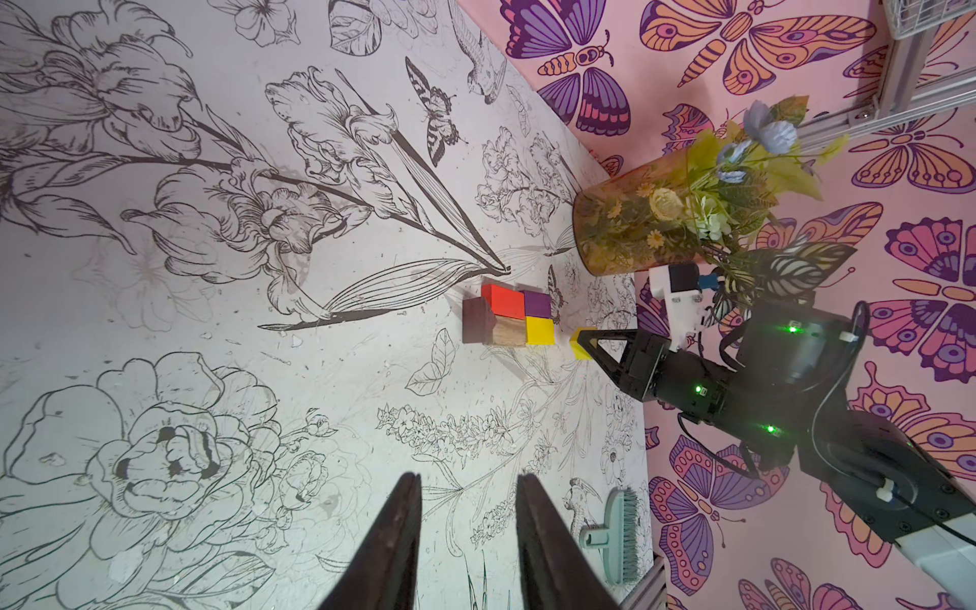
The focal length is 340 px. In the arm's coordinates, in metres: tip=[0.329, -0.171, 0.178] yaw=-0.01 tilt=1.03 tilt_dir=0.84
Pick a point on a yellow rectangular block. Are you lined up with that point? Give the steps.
Yellow rectangular block: at (540, 327)
Spot straight below the gripper: (263, 435)
Offset right in the image ≈ 0.289 m
Offset up in the image ≈ 0.093 m
Image right, in the arm's axes = (cos(yaw), sin(yaw)) = (cos(-0.01), sin(-0.01)) = (1.000, -0.010)
Image up, in the arm's axes = (-sin(yaw), cos(yaw)) = (0.010, 1.000)
Move = offset right × image right + offset up × image up = 0.289 × (1.000, -0.010) + 0.093 × (0.010, 1.000) = (0.290, 0.090) m
Goal = tip + move = (0.329, -0.171) + (0.290, 0.090) = (0.619, -0.081) m
Length of the move = √(0.290² + 0.090²) = 0.304 m
Lined up (within 0.02 m)? 0.304 ≥ 0.02, so no
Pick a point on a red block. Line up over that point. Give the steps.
Red block: at (506, 301)
Spot straight below the gripper: (263, 435)
Offset right in the image ≈ 0.220 m
Offset up in the image ≈ 0.111 m
Image right, in the arm's axes = (cos(yaw), sin(yaw)) = (cos(-0.01), sin(-0.01)) = (1.000, -0.010)
Image up, in the arm's axes = (-sin(yaw), cos(yaw)) = (0.010, 1.000)
Move = offset right × image right + offset up × image up = 0.220 × (1.000, -0.010) + 0.111 × (0.010, 1.000) = (0.221, 0.109) m
Goal = tip + move = (0.329, -0.171) + (0.221, 0.109) = (0.550, -0.062) m
Length of the move = √(0.221² + 0.109²) = 0.246 m
Already lined up (within 0.02 m)? 0.246 ≥ 0.02, so no
